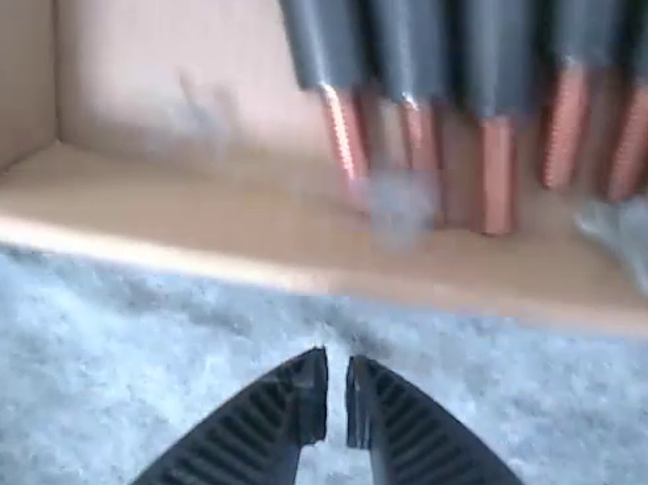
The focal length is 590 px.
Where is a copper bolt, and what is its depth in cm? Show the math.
Location: (495, 177)
Edges: (497, 118), (500, 234)
Size in the image = sqrt((500 - 497)^2 + (234 - 118)^2) = 116 px
Real size: about 2.8 cm
Distance = focal length * real size / size in the image = 590 * 2.8 / 116 = 14.2 cm
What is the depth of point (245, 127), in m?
0.151
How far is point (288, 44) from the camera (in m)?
0.133
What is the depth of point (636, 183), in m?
0.144
